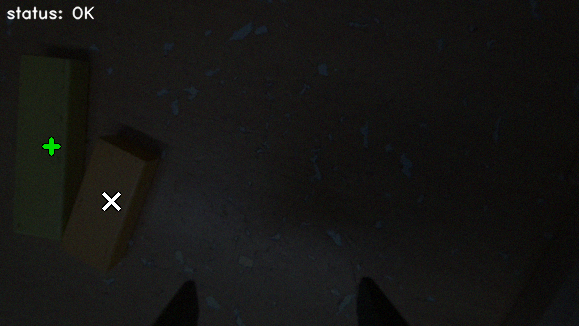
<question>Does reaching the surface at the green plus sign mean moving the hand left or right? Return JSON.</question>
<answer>{"answer": "left"}</answer>
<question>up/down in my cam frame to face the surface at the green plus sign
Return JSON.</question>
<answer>{"answer": "up"}</answer>
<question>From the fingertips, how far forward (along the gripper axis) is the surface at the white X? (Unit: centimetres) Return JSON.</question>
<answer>{"answer_cm": 5.6}</answer>
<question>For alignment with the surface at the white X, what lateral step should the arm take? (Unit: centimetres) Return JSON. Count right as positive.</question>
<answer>{"right_cm": -8.1}</answer>
